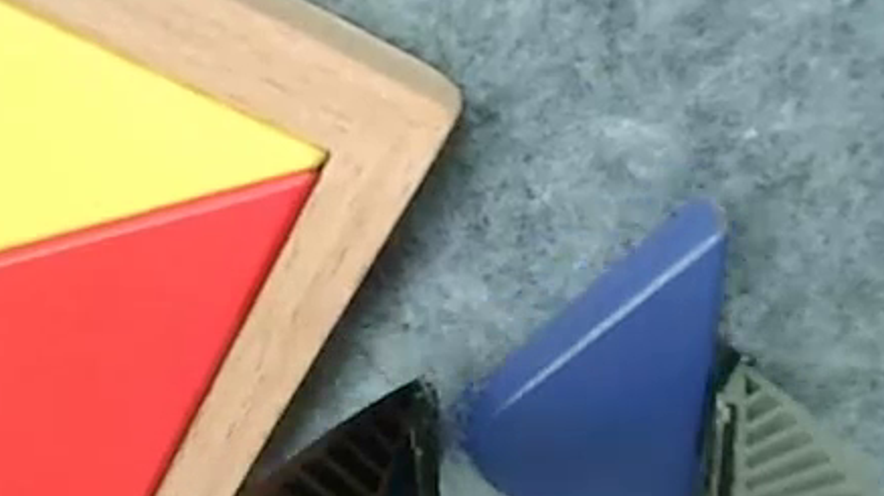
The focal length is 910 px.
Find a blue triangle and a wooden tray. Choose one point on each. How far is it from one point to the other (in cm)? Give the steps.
Blue triangle: pixel (611, 371), depth ≈ 11.2 cm
Wooden tray: pixel (379, 128), depth ≈ 9.4 cm
Offset in the image plane ≈ 3.8 cm
Depth offset = 11.2 - 9.4 = 1.8 cm
Straight-line distance = √(offset in the image plane² + depth offset²) = √(3.8² + 1.8²) = 4.2 cm
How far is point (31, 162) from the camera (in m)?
0.09
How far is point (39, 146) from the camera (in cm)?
9.3
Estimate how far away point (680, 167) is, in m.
0.10
